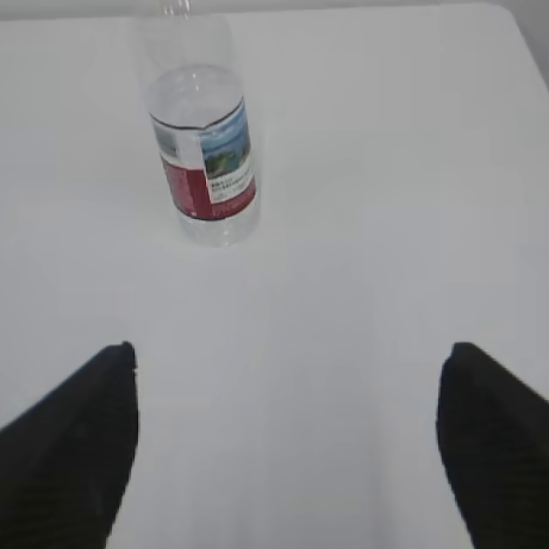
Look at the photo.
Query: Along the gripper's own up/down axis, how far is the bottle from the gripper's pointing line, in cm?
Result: up 1.2
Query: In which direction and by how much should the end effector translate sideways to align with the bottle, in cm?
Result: left 4.7
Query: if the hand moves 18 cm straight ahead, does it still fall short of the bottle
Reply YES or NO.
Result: YES.
